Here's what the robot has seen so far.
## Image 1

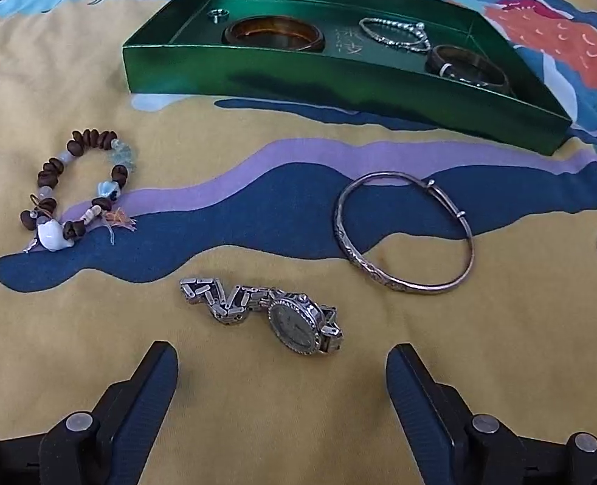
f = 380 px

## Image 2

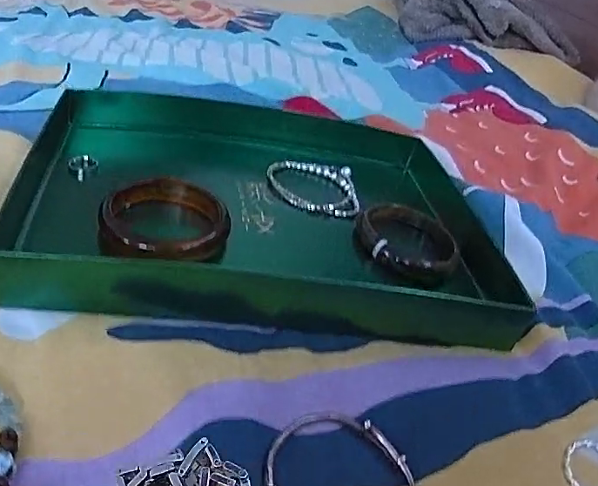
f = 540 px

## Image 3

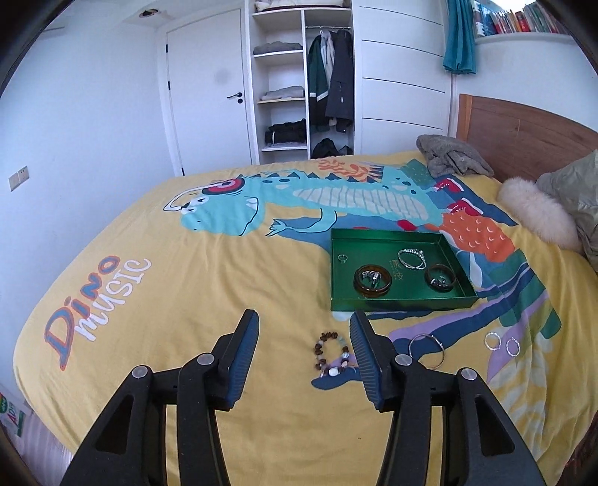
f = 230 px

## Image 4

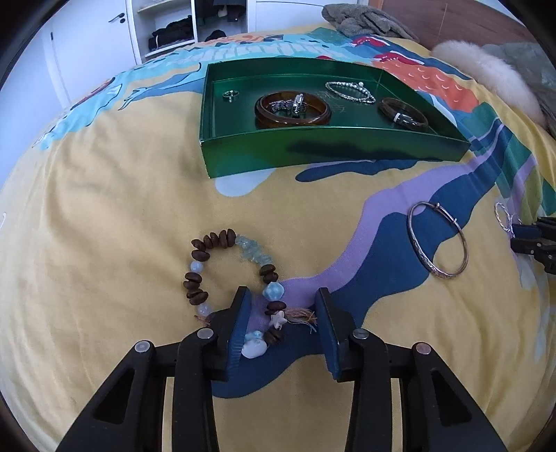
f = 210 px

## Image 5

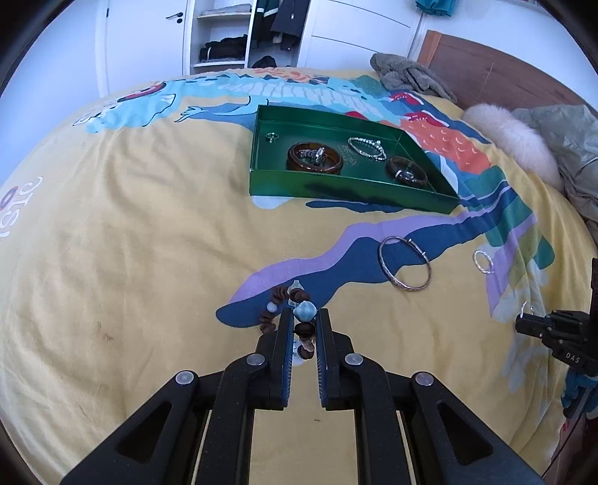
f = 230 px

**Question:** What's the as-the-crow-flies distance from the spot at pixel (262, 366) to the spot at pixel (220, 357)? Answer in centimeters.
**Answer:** 9.4

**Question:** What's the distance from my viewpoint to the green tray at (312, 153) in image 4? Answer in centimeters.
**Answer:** 15.0

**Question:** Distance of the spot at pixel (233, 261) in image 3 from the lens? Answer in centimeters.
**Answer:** 50.8

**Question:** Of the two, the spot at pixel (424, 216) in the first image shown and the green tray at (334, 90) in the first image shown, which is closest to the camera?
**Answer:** spot at pixel (424, 216) in the first image shown

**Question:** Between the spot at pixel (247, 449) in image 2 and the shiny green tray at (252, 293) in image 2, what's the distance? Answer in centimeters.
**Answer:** 7.7

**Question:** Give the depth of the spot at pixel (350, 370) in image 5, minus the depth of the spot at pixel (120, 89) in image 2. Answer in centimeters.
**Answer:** -40.1

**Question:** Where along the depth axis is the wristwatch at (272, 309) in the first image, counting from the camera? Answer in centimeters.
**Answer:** 12.9

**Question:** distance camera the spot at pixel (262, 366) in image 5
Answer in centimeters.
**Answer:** 7.4

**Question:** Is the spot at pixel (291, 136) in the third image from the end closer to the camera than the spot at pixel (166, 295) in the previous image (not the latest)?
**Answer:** No.

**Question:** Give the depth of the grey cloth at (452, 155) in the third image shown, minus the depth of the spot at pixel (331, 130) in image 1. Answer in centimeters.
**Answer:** 53.5

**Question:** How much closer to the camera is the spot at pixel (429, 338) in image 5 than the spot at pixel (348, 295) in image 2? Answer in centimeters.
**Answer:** 8.3

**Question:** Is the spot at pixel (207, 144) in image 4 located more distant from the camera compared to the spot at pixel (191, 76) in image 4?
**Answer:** No.

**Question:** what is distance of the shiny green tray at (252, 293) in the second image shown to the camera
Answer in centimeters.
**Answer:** 25.5

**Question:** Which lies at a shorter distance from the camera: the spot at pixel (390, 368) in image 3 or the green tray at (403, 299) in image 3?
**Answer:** spot at pixel (390, 368) in image 3

